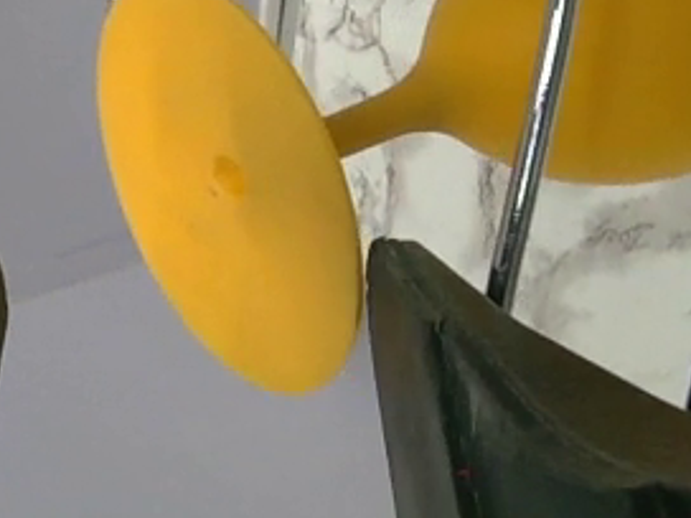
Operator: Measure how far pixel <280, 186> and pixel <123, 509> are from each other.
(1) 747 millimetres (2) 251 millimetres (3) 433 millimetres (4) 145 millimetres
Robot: (3)
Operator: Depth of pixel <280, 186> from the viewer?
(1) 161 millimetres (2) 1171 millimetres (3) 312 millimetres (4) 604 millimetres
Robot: (1)
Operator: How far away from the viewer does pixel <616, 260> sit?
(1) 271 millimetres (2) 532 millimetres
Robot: (2)
